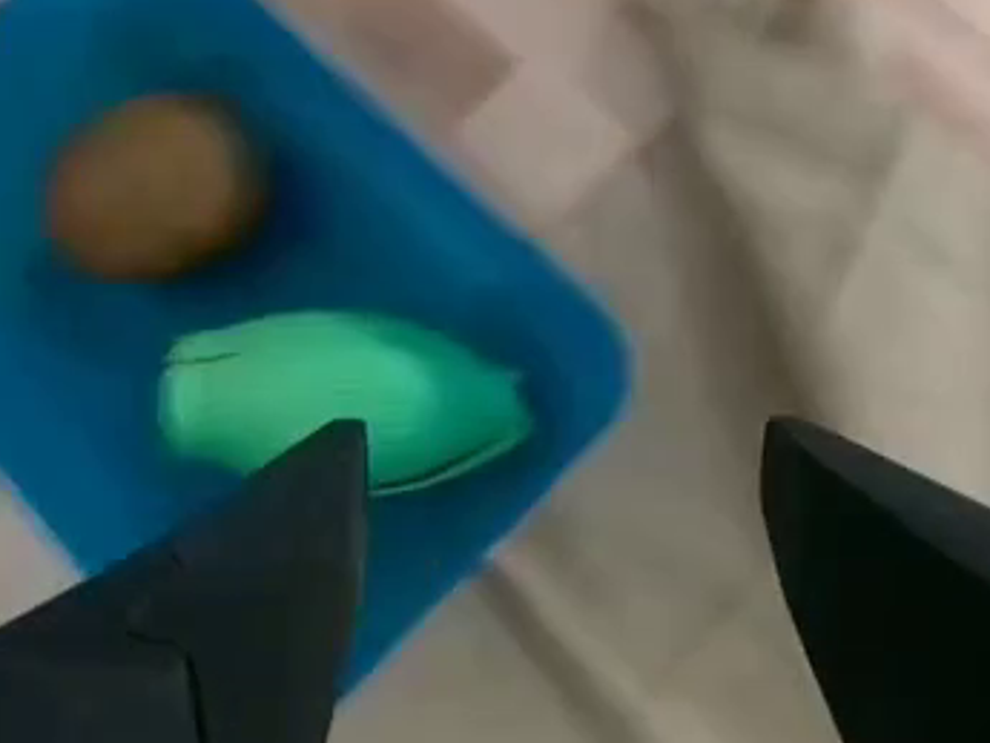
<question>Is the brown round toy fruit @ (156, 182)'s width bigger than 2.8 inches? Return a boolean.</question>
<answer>false</answer>
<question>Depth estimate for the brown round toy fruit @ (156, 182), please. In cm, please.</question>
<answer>24.4 centimeters</answer>
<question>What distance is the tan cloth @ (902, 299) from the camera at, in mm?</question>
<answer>245 millimeters</answer>
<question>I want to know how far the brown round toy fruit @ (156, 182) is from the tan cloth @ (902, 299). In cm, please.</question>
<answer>19.9 centimeters</answer>
